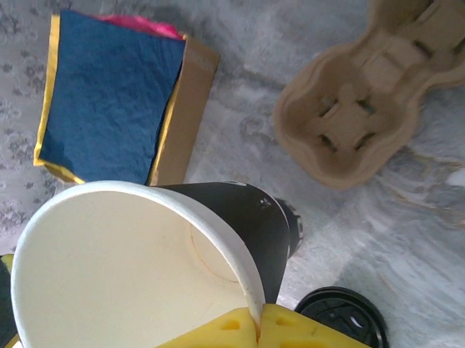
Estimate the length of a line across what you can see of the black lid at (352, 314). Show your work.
True size ≈ 7.2 cm
Edges: (309, 293), (385, 331)
Size in the image = √((385 - 309)² + (331 - 293)²) = 85 px
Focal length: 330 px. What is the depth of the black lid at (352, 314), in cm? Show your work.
Depth = focal length × true size / size in the image = 330 × 7.2 / 85 = 28.0 cm
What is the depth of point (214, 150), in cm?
38.9
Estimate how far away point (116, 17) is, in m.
0.397
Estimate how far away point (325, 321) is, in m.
0.308
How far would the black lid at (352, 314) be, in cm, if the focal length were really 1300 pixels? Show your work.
Depth = focal length × true size / size in the image = 1300 × 7.2 / 85 = 110.1 cm
